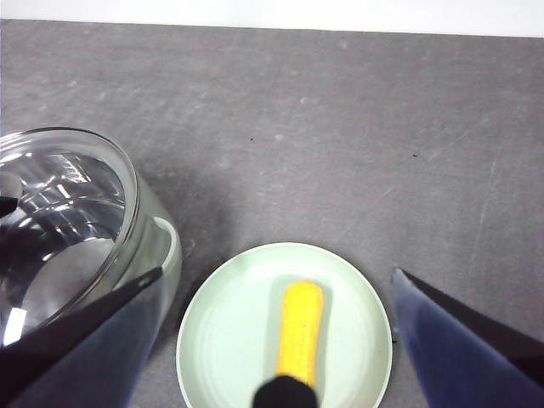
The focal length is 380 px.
> If the gripper's shell got scuffed by the lid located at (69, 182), which side, right or left in the camera's view, would the scuff least likely be on?
(A) left
(B) right
(B) right
> Would the lid mostly fit inside a crop of the image's right half?
(A) no
(B) yes
(A) no
